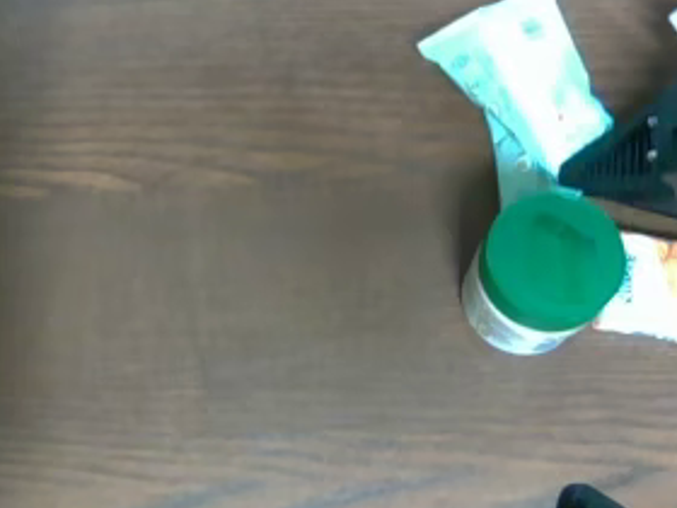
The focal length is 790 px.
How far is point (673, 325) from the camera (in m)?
0.437
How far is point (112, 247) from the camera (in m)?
0.486
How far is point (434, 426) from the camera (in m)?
0.436
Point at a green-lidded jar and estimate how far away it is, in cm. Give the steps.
Position in the image: (550, 262)
Opposite edges: (493, 225), (589, 321)
Span in pixels = sqrt((589 - 493)^2 + (321 - 225)^2) = 136 px
True span ≈ 6.2 cm
Depth = focal length * true span / span in pixels = 790 * 6.2 / 136 = 36.0 cm
